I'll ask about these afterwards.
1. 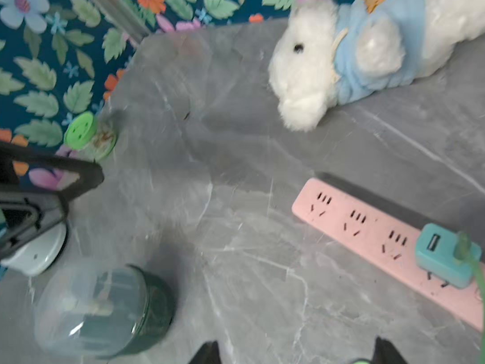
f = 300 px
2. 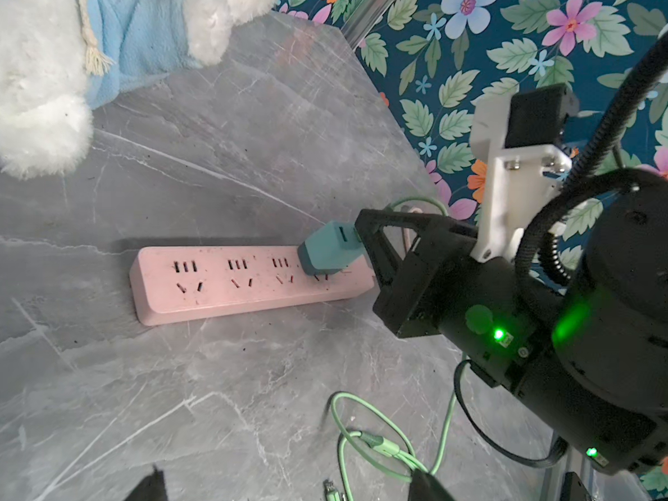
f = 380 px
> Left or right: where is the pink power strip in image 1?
right
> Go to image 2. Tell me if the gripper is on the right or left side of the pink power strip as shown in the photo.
right
